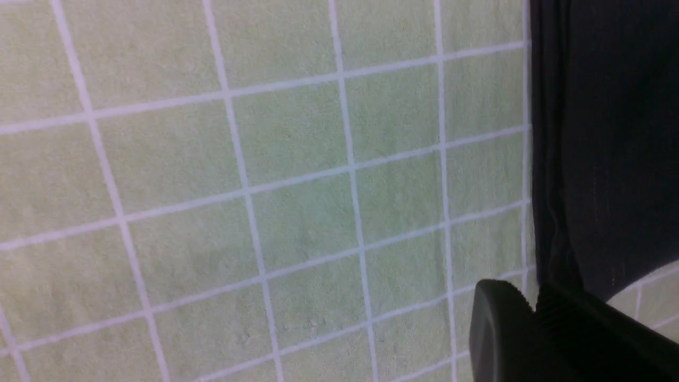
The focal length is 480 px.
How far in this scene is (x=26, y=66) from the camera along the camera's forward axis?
160 mm

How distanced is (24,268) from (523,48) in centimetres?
23.7

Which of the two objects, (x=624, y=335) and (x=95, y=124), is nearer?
(x=624, y=335)

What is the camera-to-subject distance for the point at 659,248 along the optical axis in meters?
0.303

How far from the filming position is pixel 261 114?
195 mm

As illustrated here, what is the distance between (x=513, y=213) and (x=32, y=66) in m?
0.228

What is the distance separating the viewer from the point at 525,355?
8.5 cm

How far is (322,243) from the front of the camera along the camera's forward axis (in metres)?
0.221

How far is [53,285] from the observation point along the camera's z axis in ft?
0.593

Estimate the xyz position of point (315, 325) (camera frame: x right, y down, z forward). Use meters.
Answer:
(-0.012, 0.062, 0.231)

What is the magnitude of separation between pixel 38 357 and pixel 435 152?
189mm

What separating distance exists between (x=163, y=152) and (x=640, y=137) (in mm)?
253

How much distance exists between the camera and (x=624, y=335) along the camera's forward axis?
0.303 ft

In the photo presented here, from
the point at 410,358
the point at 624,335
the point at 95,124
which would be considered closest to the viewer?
the point at 624,335

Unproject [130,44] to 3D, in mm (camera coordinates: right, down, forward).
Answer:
(-75, -54, 171)

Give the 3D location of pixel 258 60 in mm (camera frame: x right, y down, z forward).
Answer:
(-32, -54, 189)

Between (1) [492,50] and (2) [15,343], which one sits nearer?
(2) [15,343]

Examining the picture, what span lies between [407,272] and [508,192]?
0.070 m

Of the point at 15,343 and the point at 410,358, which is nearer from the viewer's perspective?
the point at 15,343

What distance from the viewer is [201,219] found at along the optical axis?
19.7 centimetres

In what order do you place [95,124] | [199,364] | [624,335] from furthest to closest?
[199,364] > [95,124] > [624,335]

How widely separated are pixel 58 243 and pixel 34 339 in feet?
0.130

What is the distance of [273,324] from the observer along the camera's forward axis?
22.2 centimetres
